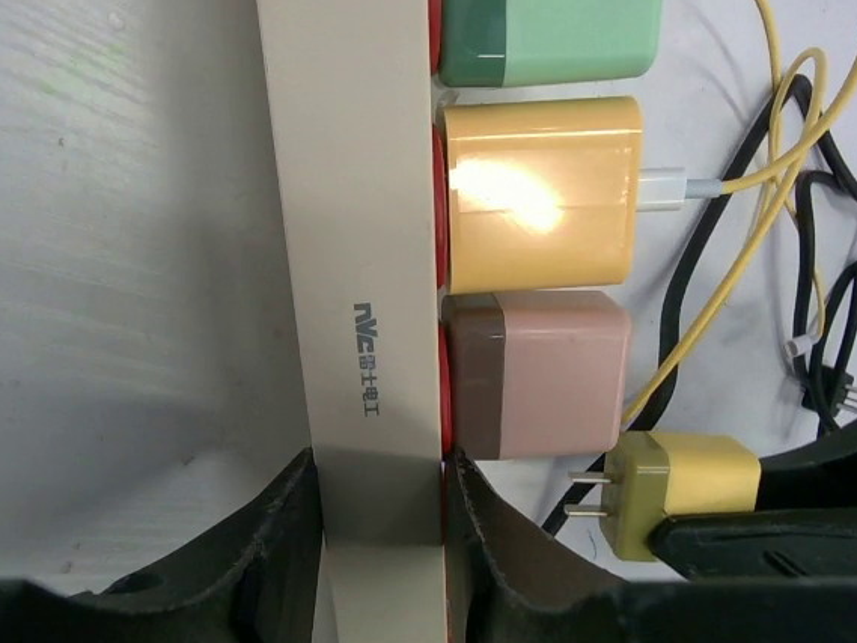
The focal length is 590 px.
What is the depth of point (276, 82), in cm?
10.2
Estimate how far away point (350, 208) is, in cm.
11.0
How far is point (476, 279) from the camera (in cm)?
13.2
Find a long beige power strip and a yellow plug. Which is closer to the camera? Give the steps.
Long beige power strip: at (345, 56), depth ≈ 10.2 cm
Yellow plug: at (660, 473), depth ≈ 18.8 cm
Depths: 10.2 < 18.8
Closer to the camera: long beige power strip
